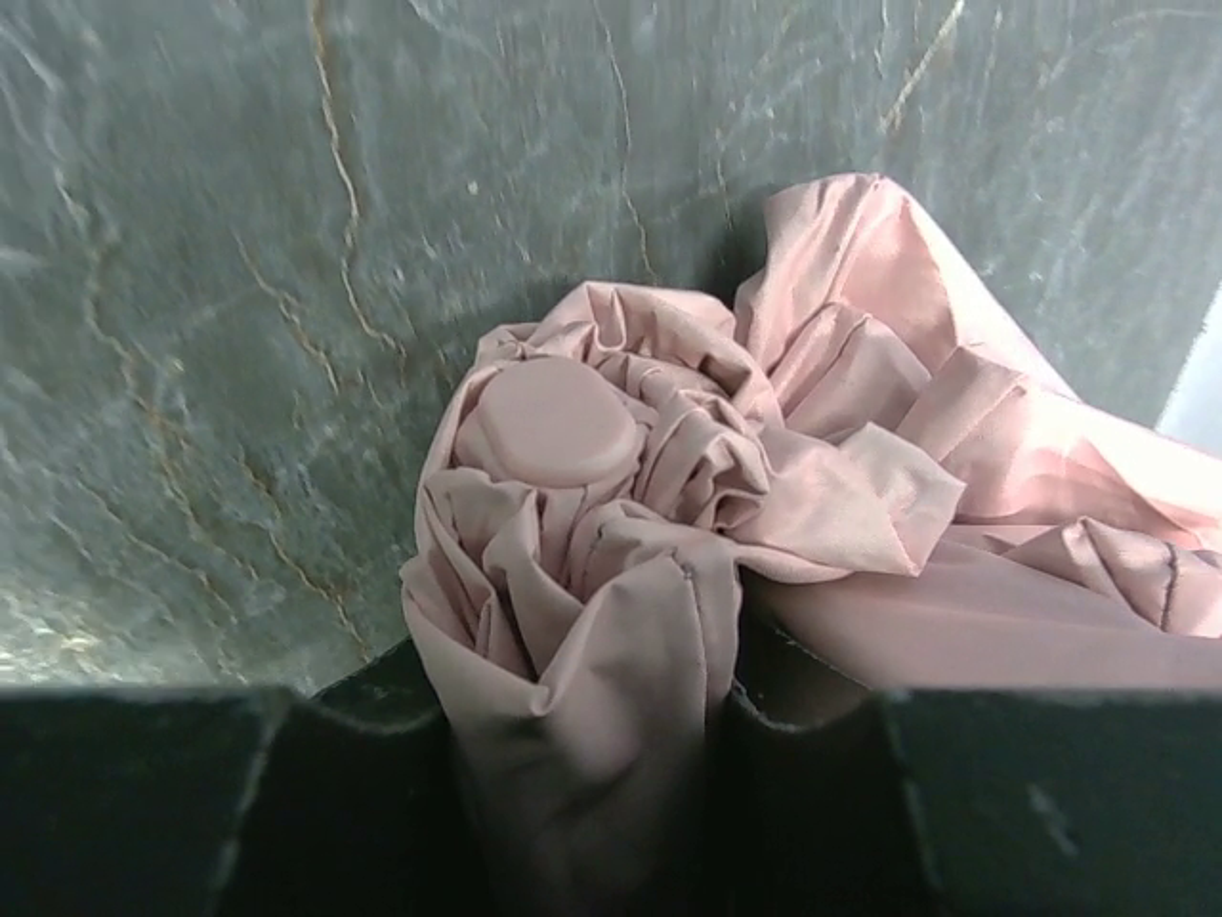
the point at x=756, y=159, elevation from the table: 0 mm
